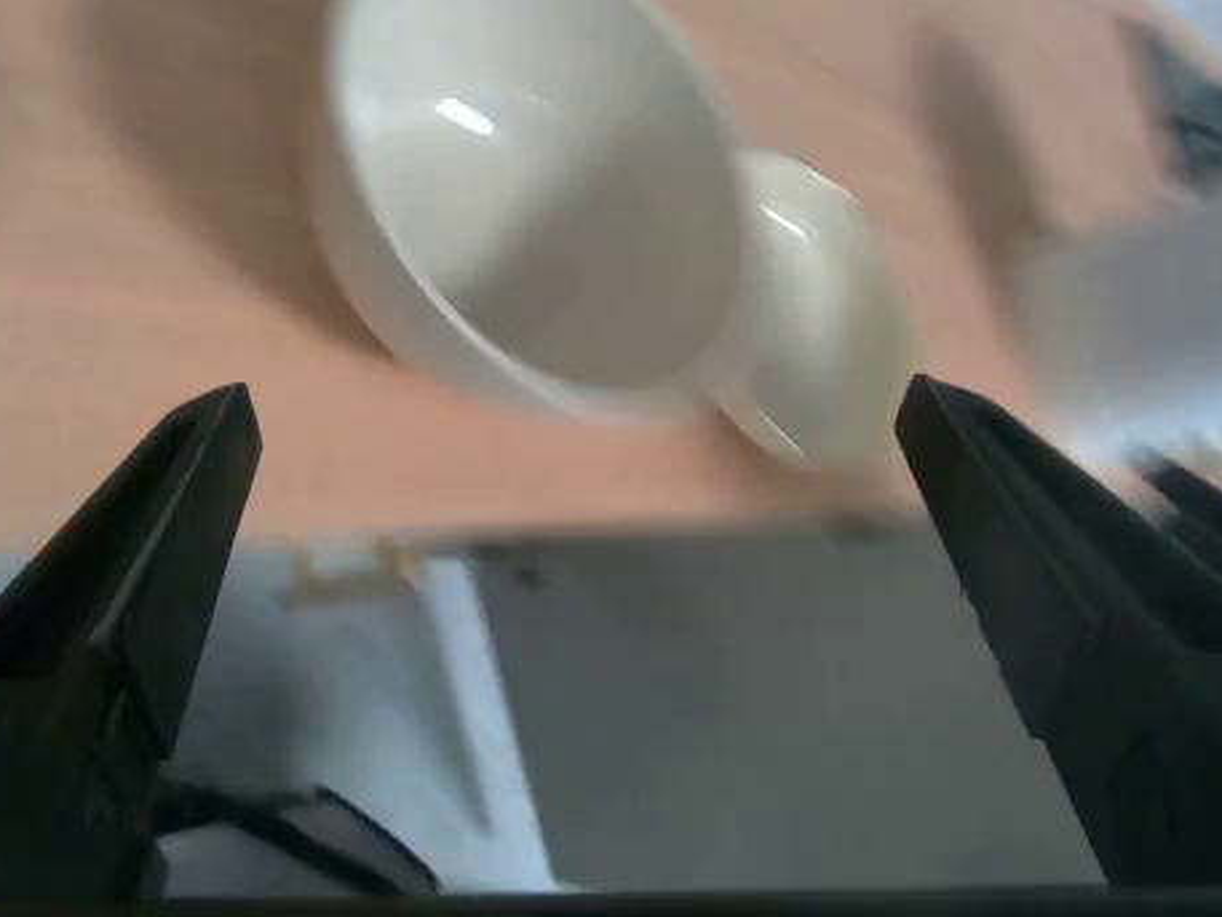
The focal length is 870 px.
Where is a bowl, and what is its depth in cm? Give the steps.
Pixel: (816, 399)
Endpoints: (810, 467), (835, 184)
Span in pixels = √((835 - 810)² + (467 - 184)²) = 284 px
Real span ≈ 13.3 cm
Depth = focal length · real span / span in pixels = 870 · 13.3 / 284 = 40.7 cm
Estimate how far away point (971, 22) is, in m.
0.69
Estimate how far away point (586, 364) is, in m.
0.27
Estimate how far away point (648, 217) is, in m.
0.29
